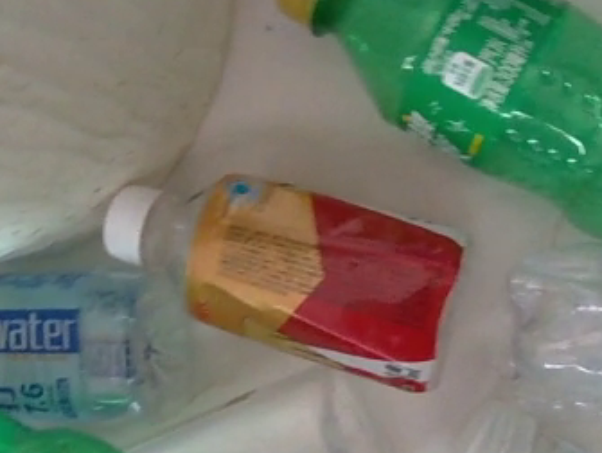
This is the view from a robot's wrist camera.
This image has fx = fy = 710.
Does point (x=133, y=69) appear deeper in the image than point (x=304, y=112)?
No

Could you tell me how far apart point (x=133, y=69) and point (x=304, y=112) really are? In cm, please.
8.3

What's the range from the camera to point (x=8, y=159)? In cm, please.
19.3

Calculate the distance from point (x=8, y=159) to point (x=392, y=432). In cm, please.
17.4

